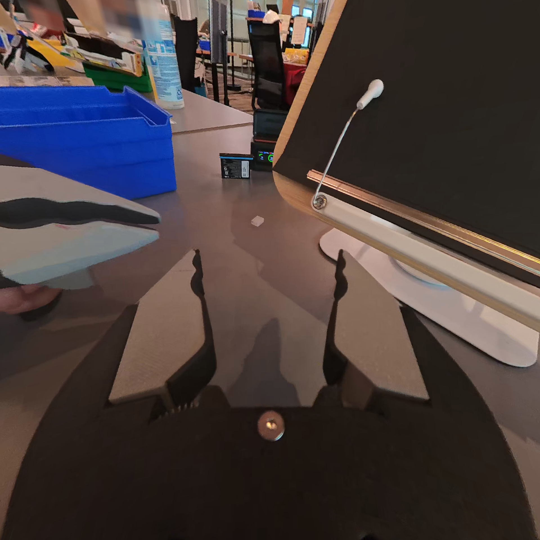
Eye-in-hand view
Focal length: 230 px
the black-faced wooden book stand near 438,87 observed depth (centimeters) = 14.9
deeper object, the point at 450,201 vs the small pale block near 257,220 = small pale block near 257,220
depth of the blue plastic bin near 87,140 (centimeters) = 25.3
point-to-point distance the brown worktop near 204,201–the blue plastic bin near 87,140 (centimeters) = 14.4
